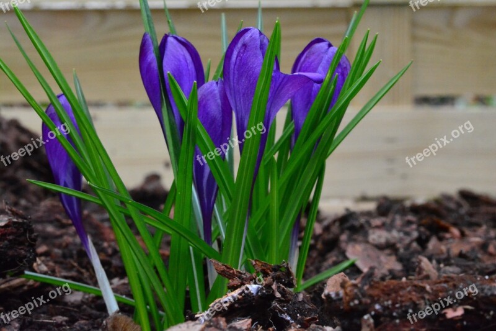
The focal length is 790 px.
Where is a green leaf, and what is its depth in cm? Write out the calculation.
Position in the image: (248, 157)
Edges: (228, 263), (276, 23)
Size in pixels = √((276 − 228)² + (263 − 23)²) = 245 px
Real size ≈ 10.6 cm
Depth = focal length × real size / size in pixels = 790 × 10.6 / 245 = 34.2 cm
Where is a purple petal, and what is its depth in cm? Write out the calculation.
Position in the image: (219, 136)
Edges: (206, 241), (216, 82)
Size in pixels = √((216 − 206)² + (241 − 82)²) = 159 px
Real size ≈ 7.3 cm
Depth = focal length × real size / size in pixels = 790 × 7.3 / 159 = 36.3 cm
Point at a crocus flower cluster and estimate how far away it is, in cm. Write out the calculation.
Position in the image: (234, 90)
Edges: (152, 105), (348, 68)
Size in pixels = √((348 − 152)² + (105 − 68)²) = 199 px
Real size ≈ 9.0 cm
Depth = focal length × real size / size in pixels = 790 × 9.0 / 199 = 35.7 cm
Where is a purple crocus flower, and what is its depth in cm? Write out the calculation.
Position in the image: (308, 95)
Edges: (293, 267), (321, 38)
Size in pixels = √((321 − 293)² + (267 − 38)²) = 231 px
Real size ≈ 11.0 cm
Depth = focal length × real size / size in pixels = 790 × 11.0 / 231 = 37.6 cm
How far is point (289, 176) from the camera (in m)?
0.383
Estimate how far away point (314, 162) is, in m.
0.378
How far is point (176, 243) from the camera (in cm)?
38.0
